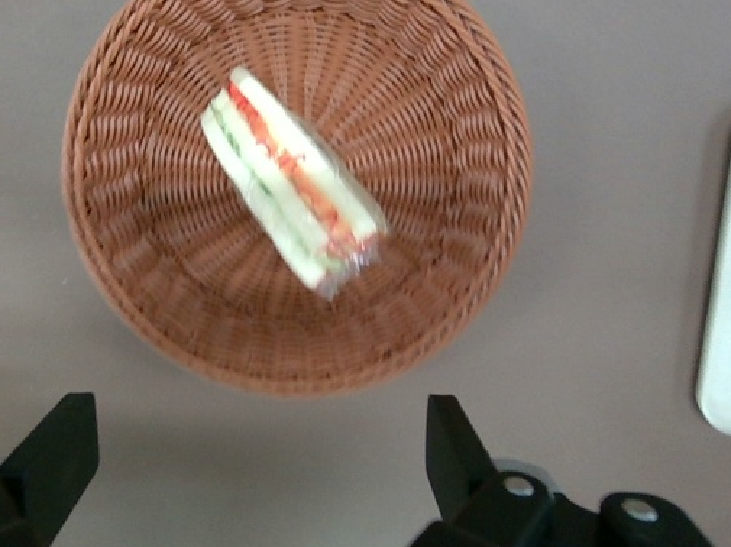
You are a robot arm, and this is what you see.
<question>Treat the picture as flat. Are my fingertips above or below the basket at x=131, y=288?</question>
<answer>below</answer>
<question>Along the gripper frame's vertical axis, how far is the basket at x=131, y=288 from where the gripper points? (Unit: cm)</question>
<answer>down by 2.7 centimeters</answer>
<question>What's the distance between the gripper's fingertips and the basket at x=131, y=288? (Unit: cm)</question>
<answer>roughly 23.7 centimeters</answer>
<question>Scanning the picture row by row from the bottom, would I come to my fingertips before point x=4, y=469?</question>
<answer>no</answer>
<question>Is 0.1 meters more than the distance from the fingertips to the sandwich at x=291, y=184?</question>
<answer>no</answer>
